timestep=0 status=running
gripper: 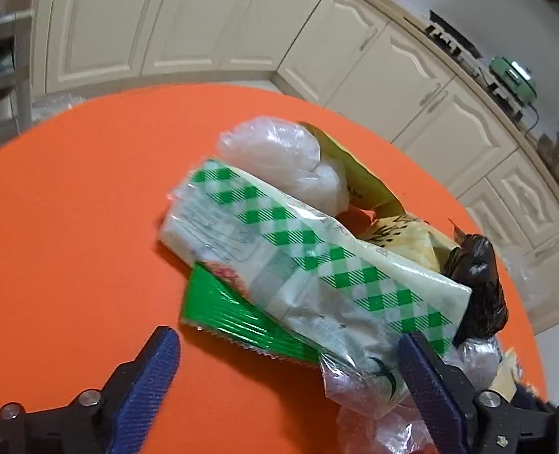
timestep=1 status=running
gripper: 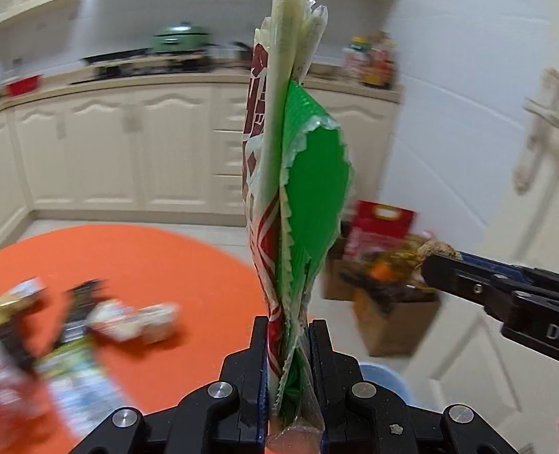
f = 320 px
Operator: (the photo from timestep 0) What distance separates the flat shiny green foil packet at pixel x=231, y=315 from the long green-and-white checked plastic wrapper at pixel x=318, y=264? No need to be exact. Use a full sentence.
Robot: The distance of the flat shiny green foil packet at pixel x=231, y=315 from the long green-and-white checked plastic wrapper at pixel x=318, y=264 is about 2 inches.
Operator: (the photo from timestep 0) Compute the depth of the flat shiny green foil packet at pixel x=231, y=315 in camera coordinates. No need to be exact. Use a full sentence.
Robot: The flat shiny green foil packet at pixel x=231, y=315 lies at roughly 5 inches from the camera.
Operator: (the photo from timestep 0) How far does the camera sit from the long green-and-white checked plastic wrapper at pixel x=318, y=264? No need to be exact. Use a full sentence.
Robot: From the lens, the long green-and-white checked plastic wrapper at pixel x=318, y=264 is about 5 inches away.
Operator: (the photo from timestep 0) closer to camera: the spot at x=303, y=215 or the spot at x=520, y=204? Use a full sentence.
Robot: Of the spot at x=303, y=215 and the spot at x=520, y=204, the camera is closer to the spot at x=303, y=215.
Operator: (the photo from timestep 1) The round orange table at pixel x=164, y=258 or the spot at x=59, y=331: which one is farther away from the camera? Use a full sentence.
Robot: Looking at the round orange table at pixel x=164, y=258 and the spot at x=59, y=331, the one further back is the round orange table at pixel x=164, y=258.
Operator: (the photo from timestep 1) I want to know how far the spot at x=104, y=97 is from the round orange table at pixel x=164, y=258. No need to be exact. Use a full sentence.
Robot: The Euclidean distance from the spot at x=104, y=97 to the round orange table at pixel x=164, y=258 measures 50 inches.
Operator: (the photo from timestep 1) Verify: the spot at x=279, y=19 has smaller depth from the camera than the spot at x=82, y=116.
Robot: yes
